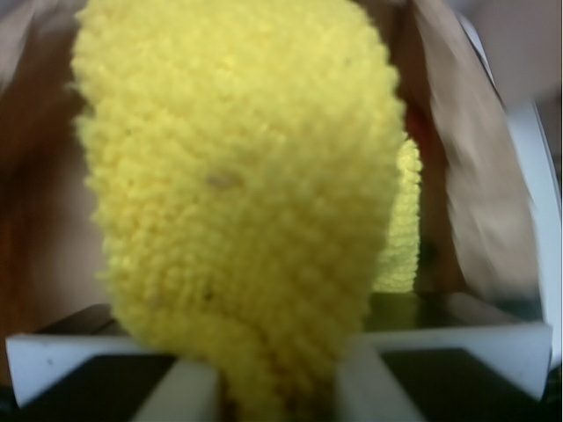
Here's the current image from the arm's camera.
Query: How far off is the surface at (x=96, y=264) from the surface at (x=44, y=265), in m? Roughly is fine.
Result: approx 0.03 m
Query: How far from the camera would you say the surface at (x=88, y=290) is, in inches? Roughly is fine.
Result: 7 in from the camera.
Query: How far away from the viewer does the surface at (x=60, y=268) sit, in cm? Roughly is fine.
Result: Approximately 18 cm.
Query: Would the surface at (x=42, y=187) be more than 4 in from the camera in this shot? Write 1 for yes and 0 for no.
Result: 1
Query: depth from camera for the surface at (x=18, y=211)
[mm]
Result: 169 mm or so.
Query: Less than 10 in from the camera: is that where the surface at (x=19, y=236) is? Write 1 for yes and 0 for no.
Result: 1
